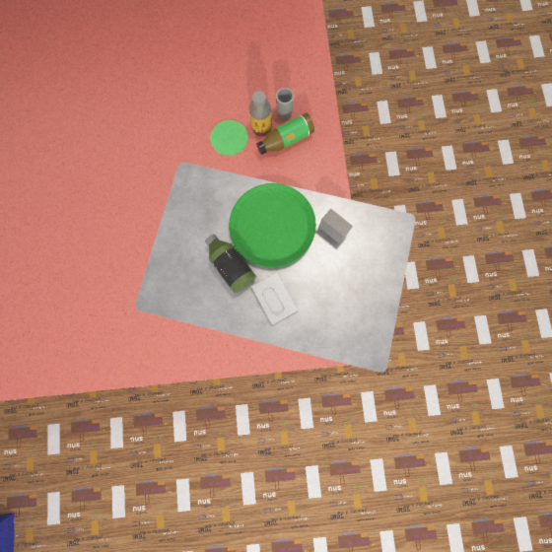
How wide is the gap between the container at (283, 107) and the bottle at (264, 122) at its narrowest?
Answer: 2.2cm
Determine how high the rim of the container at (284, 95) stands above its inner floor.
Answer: 5.9cm
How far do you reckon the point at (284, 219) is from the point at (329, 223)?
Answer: 12.1cm
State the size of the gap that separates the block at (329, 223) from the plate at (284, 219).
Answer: 0.7cm
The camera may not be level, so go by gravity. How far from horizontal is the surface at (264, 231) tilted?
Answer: 0°
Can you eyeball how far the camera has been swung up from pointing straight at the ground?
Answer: 9°
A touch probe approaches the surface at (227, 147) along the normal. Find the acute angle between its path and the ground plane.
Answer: 90°
